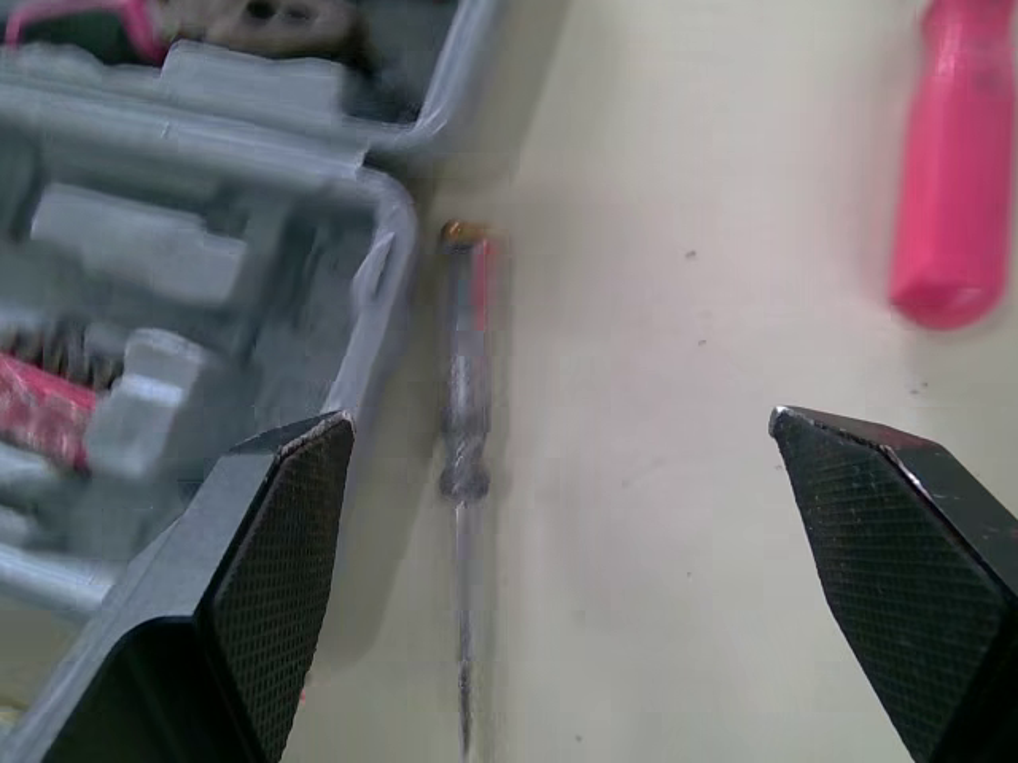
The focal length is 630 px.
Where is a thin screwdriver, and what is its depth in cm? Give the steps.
Position in the image: (465, 480)
Edge pixels: (441, 491), (487, 491)
Size in the image = 487 - 441 = 46 px
Real size ≈ 1.2 cm
Distance from the camera = focal length * real size / size in the image = 630 * 1.2 / 46 = 16.4 cm
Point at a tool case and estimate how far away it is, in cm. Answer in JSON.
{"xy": [210, 247], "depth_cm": 14.5}
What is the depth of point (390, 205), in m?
0.139
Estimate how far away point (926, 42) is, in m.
0.176
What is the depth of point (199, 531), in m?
0.063
